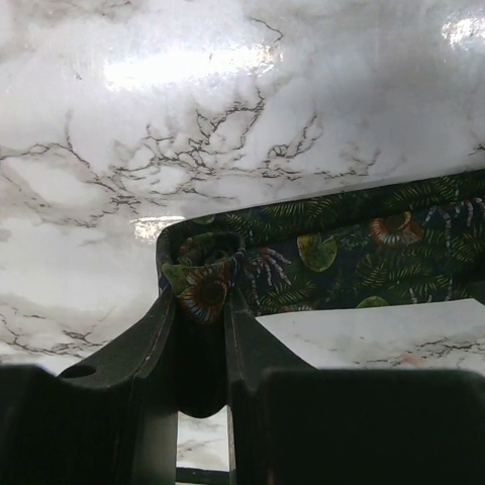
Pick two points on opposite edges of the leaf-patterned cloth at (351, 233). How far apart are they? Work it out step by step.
Physical size ≈ 5.6 cm
Edges: (345, 192), (364, 306)
Size in pixels = √((364 − 345)² + (306 − 192)²) = 116 px
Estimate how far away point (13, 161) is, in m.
0.200
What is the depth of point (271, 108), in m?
0.173
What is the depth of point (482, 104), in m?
0.161
